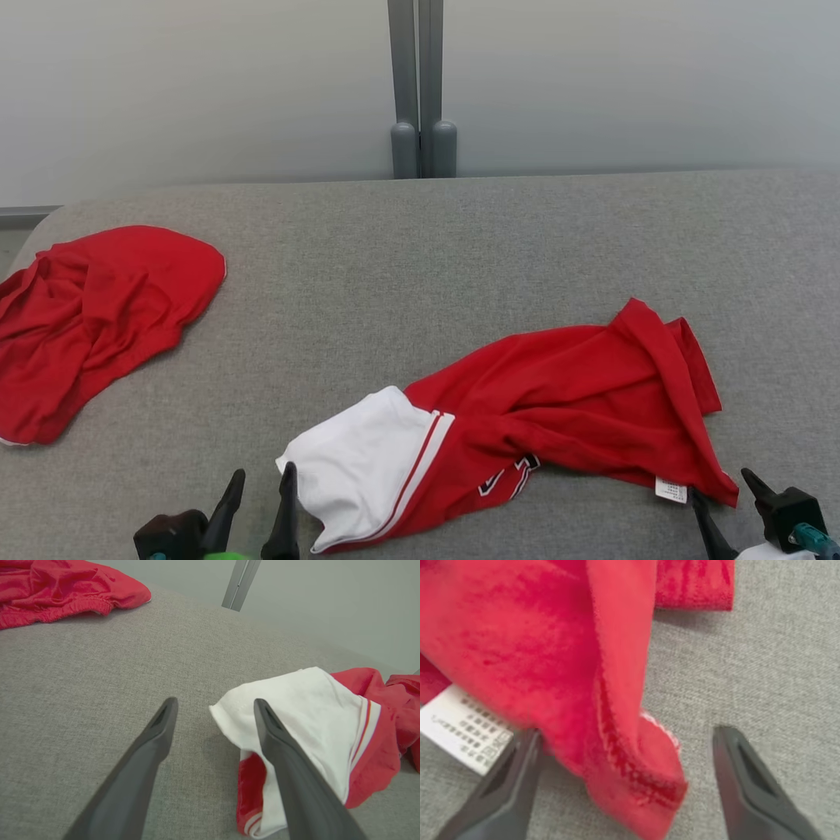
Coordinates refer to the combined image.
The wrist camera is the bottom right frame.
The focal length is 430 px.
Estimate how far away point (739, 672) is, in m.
0.154
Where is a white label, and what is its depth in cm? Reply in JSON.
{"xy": [462, 729], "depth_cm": 10.6}
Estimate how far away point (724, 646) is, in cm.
15.9
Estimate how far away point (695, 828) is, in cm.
12.3
